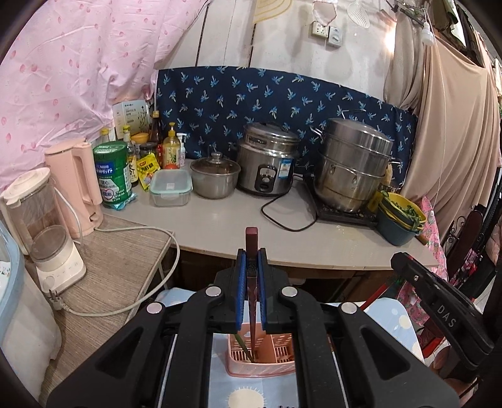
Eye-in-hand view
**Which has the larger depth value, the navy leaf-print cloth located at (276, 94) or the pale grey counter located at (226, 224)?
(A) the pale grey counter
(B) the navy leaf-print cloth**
B

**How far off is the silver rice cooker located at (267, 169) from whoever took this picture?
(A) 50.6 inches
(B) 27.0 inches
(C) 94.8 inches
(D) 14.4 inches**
B

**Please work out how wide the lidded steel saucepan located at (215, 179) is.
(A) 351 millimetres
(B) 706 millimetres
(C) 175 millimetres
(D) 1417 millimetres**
C

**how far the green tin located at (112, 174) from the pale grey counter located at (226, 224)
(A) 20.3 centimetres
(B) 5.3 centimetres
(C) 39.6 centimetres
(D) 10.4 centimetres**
C

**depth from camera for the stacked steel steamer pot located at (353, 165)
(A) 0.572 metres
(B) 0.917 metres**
A

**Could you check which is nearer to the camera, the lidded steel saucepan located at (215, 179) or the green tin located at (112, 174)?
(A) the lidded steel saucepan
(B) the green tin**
B

